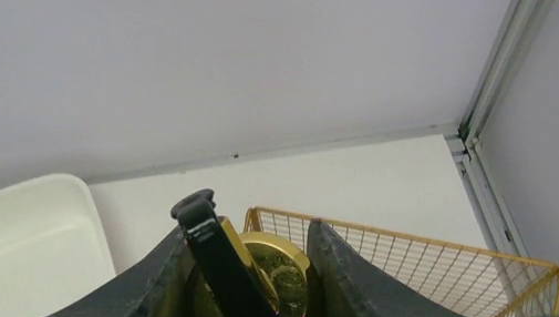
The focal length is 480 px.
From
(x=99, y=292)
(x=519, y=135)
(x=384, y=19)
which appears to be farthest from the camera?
(x=519, y=135)

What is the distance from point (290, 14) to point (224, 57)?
0.318 feet

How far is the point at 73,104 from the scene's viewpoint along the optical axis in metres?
0.616

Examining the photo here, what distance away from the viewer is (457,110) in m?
0.740

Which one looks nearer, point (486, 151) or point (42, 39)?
point (42, 39)

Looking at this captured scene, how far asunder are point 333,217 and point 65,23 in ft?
1.374

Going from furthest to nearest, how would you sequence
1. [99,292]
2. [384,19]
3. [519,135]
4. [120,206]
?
[120,206] > [519,135] > [384,19] > [99,292]

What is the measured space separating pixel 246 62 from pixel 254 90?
52mm

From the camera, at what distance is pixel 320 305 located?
0.112 meters

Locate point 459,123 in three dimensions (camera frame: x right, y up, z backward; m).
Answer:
(0.283, 0.054, -0.767)

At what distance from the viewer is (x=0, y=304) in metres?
0.630

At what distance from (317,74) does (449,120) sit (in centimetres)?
25.2

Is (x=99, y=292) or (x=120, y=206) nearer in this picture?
(x=99, y=292)

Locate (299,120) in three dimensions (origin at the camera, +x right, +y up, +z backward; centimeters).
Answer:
(2.8, 5.6, -70.9)

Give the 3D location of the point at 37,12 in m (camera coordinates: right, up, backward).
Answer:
(-0.259, 0.155, -0.500)

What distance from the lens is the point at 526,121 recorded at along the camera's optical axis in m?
0.633

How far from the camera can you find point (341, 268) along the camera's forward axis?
10.2 centimetres

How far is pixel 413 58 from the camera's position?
640mm

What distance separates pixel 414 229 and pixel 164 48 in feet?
1.330

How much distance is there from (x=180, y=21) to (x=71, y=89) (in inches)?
6.91

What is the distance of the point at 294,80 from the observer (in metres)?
0.641

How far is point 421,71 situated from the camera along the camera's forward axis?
26.12 inches

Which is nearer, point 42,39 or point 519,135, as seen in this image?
point 42,39
